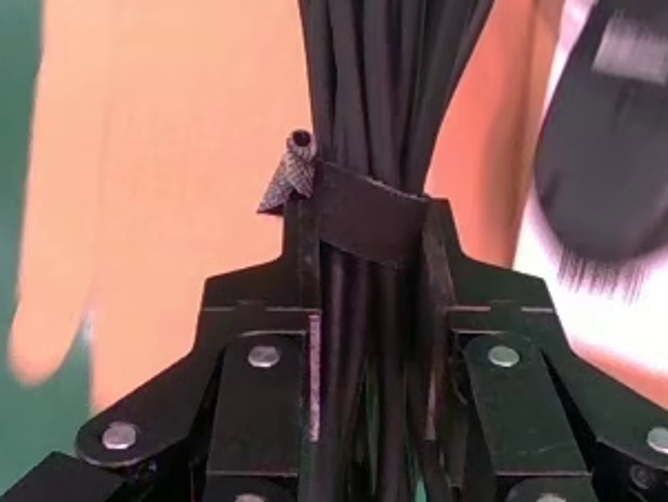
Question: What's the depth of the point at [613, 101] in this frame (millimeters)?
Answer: Somewhere near 321 millimeters.

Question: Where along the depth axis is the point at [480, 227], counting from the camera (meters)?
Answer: 0.339 meters from the camera.

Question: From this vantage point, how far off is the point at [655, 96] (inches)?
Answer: The depth is 12.2 inches.

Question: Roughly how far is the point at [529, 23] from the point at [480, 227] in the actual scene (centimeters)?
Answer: Around 7.3 centimeters, point to point.

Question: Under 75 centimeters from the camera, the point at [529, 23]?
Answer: Yes.

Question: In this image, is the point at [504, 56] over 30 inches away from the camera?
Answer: No.

